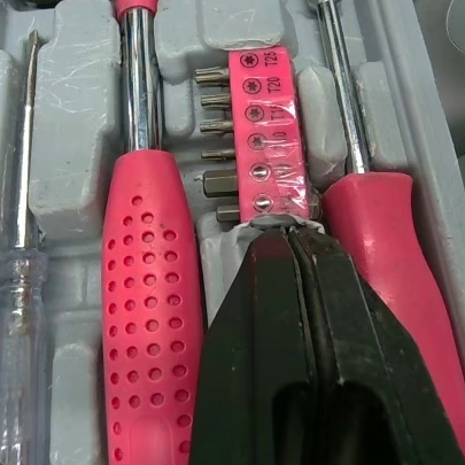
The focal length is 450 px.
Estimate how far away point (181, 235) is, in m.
0.101
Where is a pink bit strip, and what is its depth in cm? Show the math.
Position in the image: (266, 115)
Endpoints: (233, 137), (300, 131)
Span in pixels = sqrt((300 - 233)^2 + (137 - 131)^2) = 67 px
True span ≈ 1.7 cm
Depth = focal length * true span / span in pixels = 450 * 1.7 / 67 = 11.4 cm
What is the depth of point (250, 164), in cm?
10.8
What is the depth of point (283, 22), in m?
0.120
